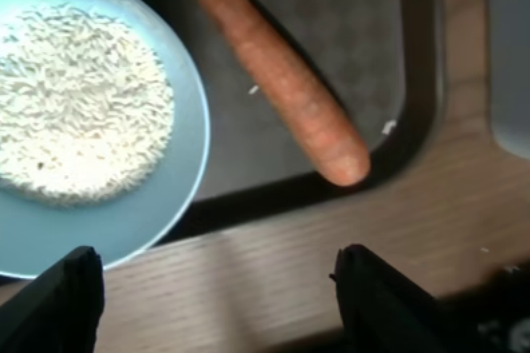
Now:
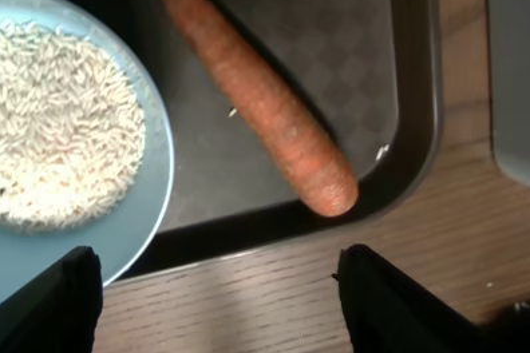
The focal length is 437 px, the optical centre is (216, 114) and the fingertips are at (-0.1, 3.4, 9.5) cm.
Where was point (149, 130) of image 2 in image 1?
[177, 107]
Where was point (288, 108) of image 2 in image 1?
[309, 86]
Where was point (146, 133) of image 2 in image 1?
[174, 109]
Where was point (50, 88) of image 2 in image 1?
[86, 68]
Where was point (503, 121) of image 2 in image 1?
[500, 97]
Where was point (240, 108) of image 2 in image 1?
[262, 86]
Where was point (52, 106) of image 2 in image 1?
[88, 84]
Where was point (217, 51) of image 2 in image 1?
[243, 32]
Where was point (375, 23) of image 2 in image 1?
[384, 5]
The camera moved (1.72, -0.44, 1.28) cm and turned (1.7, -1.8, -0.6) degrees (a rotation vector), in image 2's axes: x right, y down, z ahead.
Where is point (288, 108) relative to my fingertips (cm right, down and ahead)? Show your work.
Same point in image 1: (309, 86)
Lens distortion: small
Without the rotation = (309, 86) rotated by (-1.7, 1.8, 0.6) degrees = (324, 100)
Shift in x = 324 - 288 = 36 px
Pixels from centre = 324 - 216 = 108 px
Depth = (focal length · move right - pixels from centre · move ahead) / shift = (437 · 1.72 - 108 · 1.28) / 36 = (751.64 - 138.24) / 36 = 613.4 / 36 = 17.0 cm
Right of the camera = (x - centre x) · depth / focal length = (288 - 216) · 17.0 / 437 = 2.8 cm
Down from the camera = (y - centre y) · depth / focal length = (108 - 114) · 17.0 / 437 = -0.2 cm
Offset = (right, down, depth) - fingertips = (2.8, -0.2, 17.0) - (-0.1, 3.4, 9.5) = (2.9, -3.6, 7.5) cm
Between the fingers? no
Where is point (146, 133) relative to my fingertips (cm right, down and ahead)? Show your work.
Same point in image 1: (174, 109)
Lens distortion: small
Without the rotation = (174, 109) rotated by (-1.7, 1.8, 0.6) degrees = (188, 122)
Shift in x = 188 - 146 = 42 px
Pixels from centre = 188 - 216 = -28 px
Depth = (focal length · move right - pixels from centre · move ahead) / shift = (437 · 1.72 - (-28) · 1.28) / 42 = (751.64 - (-35.84)) / 42 = 787.48 / 42 = 18.7 cm
Right of the camera = (x - centre x) · depth / focal length = (146 - 216) · 18.7 / 437 = -3.0 cm
Down from the camera = (y - centre y) · depth / focal length = (133 - 114) · 18.7 / 437 = 0.8 cm
Offset = (right, down, depth) - fingertips = (-3.0, 0.8, 18.7) - (-0.1, 3.4, 9.5) = (-2.9, -2.6, 9.2) cm
Between the fingers? no
